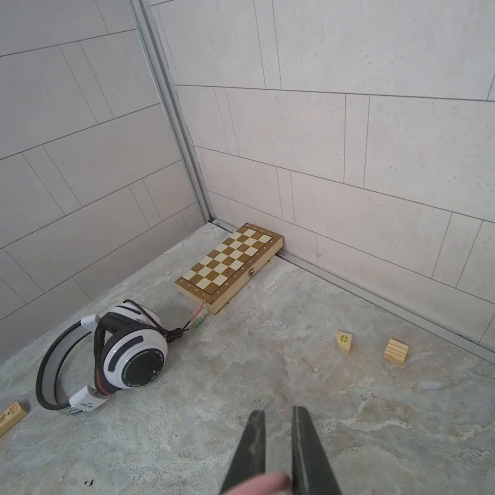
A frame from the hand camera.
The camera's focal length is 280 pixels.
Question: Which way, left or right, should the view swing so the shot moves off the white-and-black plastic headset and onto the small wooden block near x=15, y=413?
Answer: left

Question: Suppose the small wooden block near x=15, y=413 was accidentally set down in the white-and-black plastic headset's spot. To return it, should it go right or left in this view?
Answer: left

